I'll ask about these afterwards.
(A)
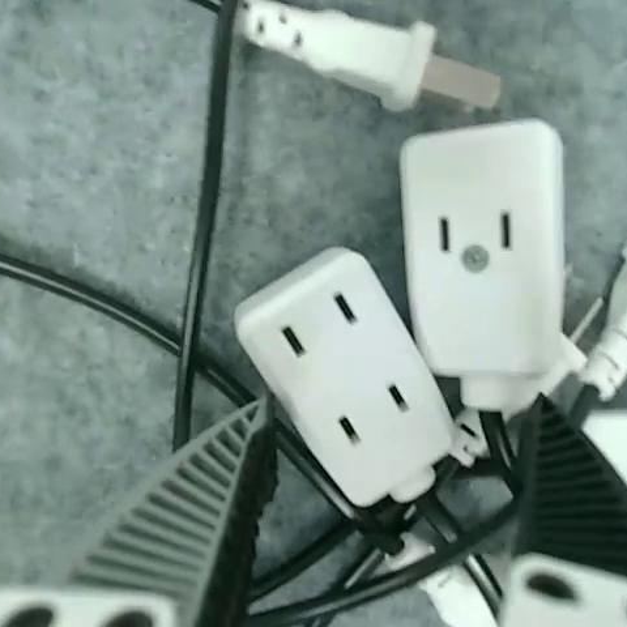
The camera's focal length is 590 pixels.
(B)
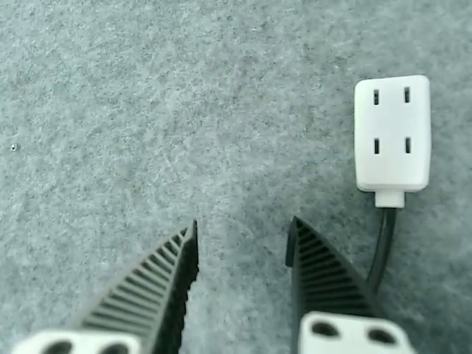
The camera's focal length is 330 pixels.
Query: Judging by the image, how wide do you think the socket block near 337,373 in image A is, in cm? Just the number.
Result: 3.0
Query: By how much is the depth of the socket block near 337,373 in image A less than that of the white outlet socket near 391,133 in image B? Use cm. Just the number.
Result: 2.3
